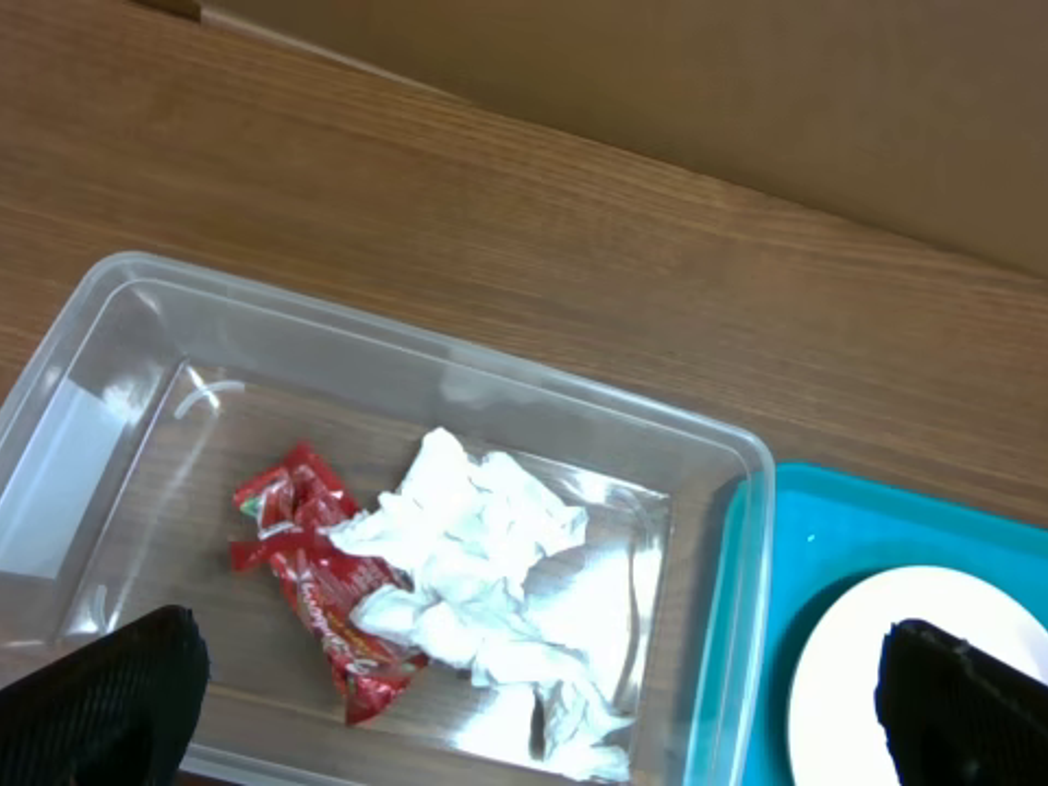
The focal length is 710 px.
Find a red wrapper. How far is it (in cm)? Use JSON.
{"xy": [295, 501], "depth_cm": 35.3}
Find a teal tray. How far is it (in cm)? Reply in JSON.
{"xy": [859, 527], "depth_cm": 43.4}
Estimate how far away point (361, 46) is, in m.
0.479
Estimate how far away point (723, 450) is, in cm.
33.9
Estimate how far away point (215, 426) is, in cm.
38.4
